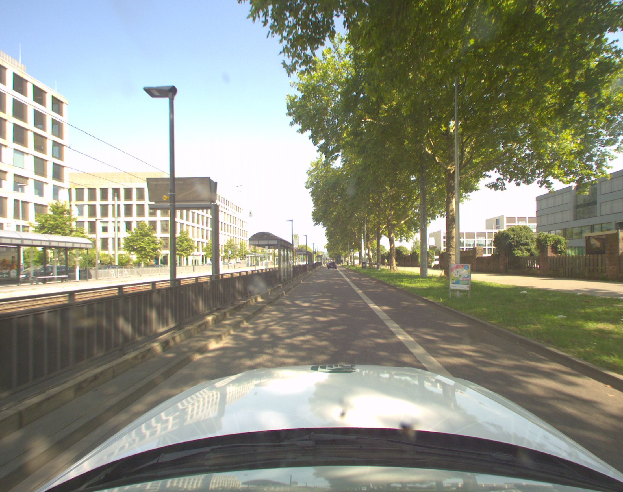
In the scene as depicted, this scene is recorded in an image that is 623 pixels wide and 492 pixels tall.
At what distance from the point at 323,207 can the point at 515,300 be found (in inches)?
839

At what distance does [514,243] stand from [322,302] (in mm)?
20062

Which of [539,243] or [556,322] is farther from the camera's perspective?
[539,243]

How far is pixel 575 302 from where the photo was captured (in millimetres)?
7396

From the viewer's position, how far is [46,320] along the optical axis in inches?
238

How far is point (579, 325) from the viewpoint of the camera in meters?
5.18

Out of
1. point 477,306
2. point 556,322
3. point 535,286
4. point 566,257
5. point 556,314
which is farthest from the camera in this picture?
point 566,257

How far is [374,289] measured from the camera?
13837mm

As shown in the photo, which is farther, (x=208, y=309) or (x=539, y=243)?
(x=539, y=243)

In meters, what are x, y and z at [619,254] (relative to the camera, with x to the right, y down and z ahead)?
(16.29, 0.42, 13.40)

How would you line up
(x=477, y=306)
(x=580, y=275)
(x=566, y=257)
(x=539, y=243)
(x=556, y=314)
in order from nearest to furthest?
(x=556, y=314) < (x=477, y=306) < (x=580, y=275) < (x=566, y=257) < (x=539, y=243)

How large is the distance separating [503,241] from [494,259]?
2.79m

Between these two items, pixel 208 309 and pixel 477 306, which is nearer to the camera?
pixel 208 309

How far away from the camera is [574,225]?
52.2 m

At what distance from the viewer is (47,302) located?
1149cm

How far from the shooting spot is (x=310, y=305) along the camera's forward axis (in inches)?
380

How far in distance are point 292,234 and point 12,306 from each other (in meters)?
15.4

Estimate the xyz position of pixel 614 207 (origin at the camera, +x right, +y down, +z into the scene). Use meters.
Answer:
(53.03, -6.65, 44.84)

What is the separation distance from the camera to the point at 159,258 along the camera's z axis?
44.7 meters

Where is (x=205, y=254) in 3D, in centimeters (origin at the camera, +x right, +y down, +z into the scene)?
(-2574, 224, 6934)

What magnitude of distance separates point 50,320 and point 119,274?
21201 millimetres

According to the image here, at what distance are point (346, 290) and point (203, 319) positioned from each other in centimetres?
862

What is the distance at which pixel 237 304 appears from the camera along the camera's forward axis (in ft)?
27.4
